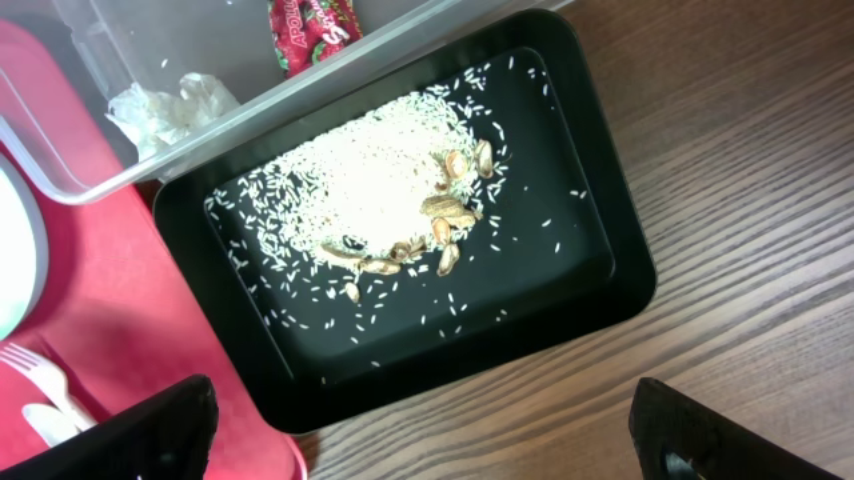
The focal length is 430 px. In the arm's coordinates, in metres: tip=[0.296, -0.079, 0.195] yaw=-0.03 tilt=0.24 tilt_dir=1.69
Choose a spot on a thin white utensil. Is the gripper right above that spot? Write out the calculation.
Thin white utensil: pixel (28, 362)
Where the gripper would land: (435, 234)
Error right in the picture ≈ -0.317 m
Error up in the picture ≈ -0.110 m
Picture right, in the arm's axes = (cos(yaw), sin(yaw)) = (cos(-0.03), sin(-0.03)) = (1.000, -0.030)
Picture up, in the arm's axes = (-sin(yaw), cos(yaw)) = (0.030, 1.000)
Move = error right * picture right + error up * picture up = -0.317 * (1.000, -0.030) + (-0.110) * (0.030, 1.000) = (-0.320, -0.100) m
Target = tip + move = (0.296, -0.079) + (-0.320, -0.100) = (-0.024, -0.179) m
Distance to move = sqrt((-0.320)^2 + (-0.100)^2) = 0.335 m
Lined up (within 0.02 m)? 0.335 >= 0.02, so no
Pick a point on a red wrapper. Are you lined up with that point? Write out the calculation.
Red wrapper: pixel (315, 28)
Where the gripper would land: (435, 234)
Error right in the picture ≈ -0.074 m
Error up in the picture ≈ 0.126 m
Picture right, in the arm's axes = (cos(yaw), sin(yaw)) = (cos(-0.03), sin(-0.03)) = (1.000, -0.030)
Picture up, in the arm's axes = (-sin(yaw), cos(yaw)) = (0.030, 1.000)
Move = error right * picture right + error up * picture up = -0.074 * (1.000, -0.030) + 0.126 * (0.030, 1.000) = (-0.070, 0.128) m
Target = tip + move = (0.296, -0.079) + (-0.070, 0.128) = (0.226, 0.049) m
Distance to move = sqrt((-0.070)^2 + 0.128^2) = 0.146 m
Lined up (within 0.02 m)? 0.146 >= 0.02, so no
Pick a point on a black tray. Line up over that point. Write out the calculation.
Black tray: pixel (574, 291)
Where the gripper would land: (435, 234)
Error right in the picture ≈ 0.096 m
Error up in the picture ≈ -0.039 m
Picture right, in the arm's axes = (cos(yaw), sin(yaw)) = (cos(-0.03), sin(-0.03)) = (1.000, -0.030)
Picture up, in the arm's axes = (-sin(yaw), cos(yaw)) = (0.030, 1.000)
Move = error right * picture right + error up * picture up = 0.096 * (1.000, -0.030) + (-0.039) * (0.030, 1.000) = (0.095, -0.042) m
Target = tip + move = (0.296, -0.079) + (0.095, -0.042) = (0.391, -0.121) m
Distance to move = sqrt(0.095^2 + (-0.042)^2) = 0.104 m
Lined up to begin with (within 0.02 m)? 0.104 >= 0.02, so no
